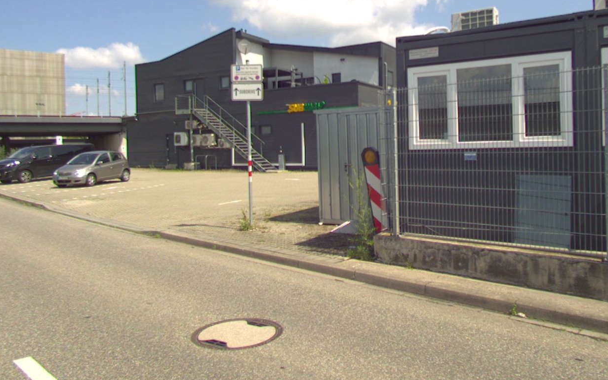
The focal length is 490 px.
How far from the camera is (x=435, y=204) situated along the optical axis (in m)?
6.26

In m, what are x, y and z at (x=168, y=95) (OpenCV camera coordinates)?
(-9.18, -6.30, 34.16)

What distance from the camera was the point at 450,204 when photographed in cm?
620

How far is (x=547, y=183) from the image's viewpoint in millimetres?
5413

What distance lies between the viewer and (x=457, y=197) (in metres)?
6.03

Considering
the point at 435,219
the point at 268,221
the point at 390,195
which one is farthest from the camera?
the point at 268,221

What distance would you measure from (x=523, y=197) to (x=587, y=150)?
853 millimetres

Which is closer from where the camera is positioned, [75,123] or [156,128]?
[156,128]

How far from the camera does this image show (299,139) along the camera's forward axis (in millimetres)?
28721

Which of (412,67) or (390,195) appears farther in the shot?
(390,195)

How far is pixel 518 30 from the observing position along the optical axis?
5586 millimetres

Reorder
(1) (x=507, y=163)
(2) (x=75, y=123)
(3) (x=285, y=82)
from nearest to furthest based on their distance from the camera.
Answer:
(1) (x=507, y=163), (3) (x=285, y=82), (2) (x=75, y=123)

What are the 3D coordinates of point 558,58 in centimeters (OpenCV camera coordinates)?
(293, -146, 540)

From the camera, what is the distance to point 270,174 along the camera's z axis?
29452mm

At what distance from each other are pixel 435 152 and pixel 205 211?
8.71 metres

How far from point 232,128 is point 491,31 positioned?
2623 cm

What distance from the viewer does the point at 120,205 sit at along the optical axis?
16100 millimetres

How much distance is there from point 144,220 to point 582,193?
34.0 ft

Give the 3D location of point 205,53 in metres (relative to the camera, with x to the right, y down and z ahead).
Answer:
(-6.40, -8.68, 32.25)

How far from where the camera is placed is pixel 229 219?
461 inches

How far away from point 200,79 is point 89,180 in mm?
12386

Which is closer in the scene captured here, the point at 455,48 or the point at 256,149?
the point at 455,48

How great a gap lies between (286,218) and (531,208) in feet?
22.1
